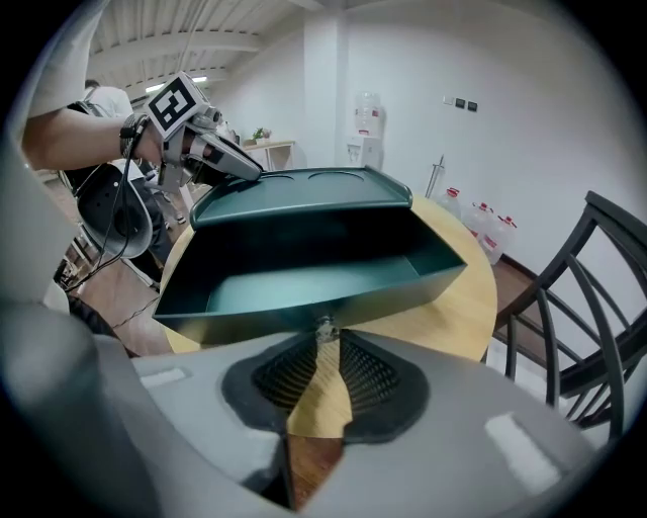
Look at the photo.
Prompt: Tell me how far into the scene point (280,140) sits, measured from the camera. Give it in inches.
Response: Close to 90.6 in.

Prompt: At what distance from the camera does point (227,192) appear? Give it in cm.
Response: The camera is 16.9 cm from point (227,192).

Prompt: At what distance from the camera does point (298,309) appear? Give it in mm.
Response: The camera is 102 mm from point (298,309).

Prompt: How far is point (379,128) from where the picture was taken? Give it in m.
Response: About 1.294 m.

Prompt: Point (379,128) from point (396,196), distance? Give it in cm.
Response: Somewhere around 177.8 cm.

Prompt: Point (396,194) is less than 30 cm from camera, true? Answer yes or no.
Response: yes

